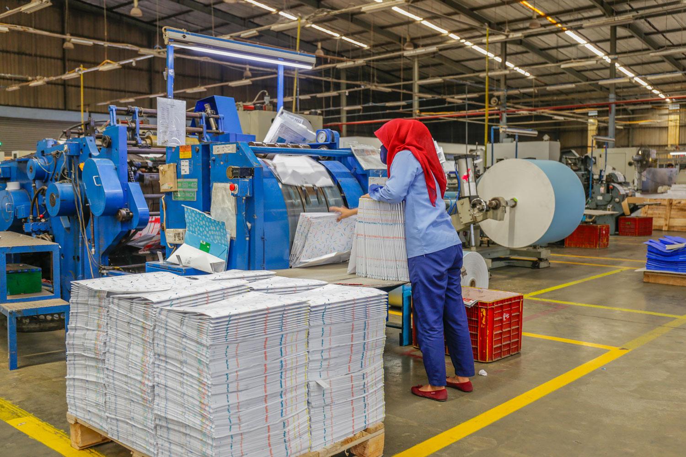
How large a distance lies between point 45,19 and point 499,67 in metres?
16.8

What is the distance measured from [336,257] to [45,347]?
294cm

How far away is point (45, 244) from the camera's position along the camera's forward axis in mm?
5242

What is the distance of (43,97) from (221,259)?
20813 millimetres

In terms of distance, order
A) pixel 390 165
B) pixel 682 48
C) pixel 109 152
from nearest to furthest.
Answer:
pixel 390 165 → pixel 109 152 → pixel 682 48

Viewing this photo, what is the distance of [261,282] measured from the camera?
3.34 meters

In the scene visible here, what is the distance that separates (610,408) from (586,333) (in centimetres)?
207

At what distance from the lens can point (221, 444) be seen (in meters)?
2.46

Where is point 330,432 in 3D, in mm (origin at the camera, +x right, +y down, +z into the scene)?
(-60, 1014, 2902)

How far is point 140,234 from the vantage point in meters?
6.30

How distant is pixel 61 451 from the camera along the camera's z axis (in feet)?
10.9

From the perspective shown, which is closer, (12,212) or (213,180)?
(213,180)

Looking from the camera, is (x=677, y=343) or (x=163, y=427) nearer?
(x=163, y=427)

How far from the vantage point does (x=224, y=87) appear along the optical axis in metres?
26.8

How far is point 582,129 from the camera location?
117 feet

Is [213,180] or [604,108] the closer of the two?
[213,180]

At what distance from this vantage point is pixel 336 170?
5.46 metres

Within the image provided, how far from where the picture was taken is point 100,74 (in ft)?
76.2

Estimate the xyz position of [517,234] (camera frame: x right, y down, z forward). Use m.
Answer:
(2.59, 0.09, 8.70)

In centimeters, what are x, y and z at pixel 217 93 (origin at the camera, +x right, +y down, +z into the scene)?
(-574, -618, 2672)

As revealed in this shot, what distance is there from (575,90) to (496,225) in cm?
2349

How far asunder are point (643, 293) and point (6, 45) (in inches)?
862

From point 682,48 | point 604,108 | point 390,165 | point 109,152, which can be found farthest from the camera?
point 604,108
